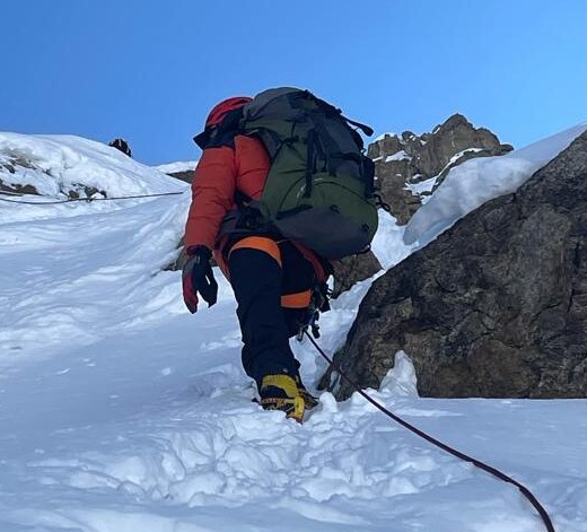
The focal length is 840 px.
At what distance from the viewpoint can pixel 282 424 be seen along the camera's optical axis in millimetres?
3859

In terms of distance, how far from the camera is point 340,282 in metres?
9.00

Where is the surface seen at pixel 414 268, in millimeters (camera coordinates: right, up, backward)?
(767, -20, -5459)

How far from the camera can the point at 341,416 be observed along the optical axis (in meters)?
4.02

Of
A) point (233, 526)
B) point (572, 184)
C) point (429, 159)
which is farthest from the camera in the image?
point (429, 159)

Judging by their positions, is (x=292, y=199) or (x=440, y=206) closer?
(x=292, y=199)

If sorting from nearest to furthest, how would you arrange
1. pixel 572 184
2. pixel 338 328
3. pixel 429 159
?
1. pixel 572 184
2. pixel 338 328
3. pixel 429 159

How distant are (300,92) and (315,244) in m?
0.87

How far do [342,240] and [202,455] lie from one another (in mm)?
1688

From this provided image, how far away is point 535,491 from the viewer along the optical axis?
2.60 m

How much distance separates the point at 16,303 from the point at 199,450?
7.10m

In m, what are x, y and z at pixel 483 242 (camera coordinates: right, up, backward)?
(1.14, 0.14, -5.25)

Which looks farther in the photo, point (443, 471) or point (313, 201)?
point (313, 201)

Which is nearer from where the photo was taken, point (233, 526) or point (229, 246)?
point (233, 526)

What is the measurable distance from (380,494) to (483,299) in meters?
2.41

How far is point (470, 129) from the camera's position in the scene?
56.8ft

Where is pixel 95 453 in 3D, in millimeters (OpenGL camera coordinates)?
(-715, -677, -2937)

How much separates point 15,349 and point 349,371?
418 cm

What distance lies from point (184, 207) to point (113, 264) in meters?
1.42

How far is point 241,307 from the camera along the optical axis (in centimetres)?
443

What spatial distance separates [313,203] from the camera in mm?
4359

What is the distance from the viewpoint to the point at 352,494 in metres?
2.80

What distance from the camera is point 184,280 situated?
441 centimetres
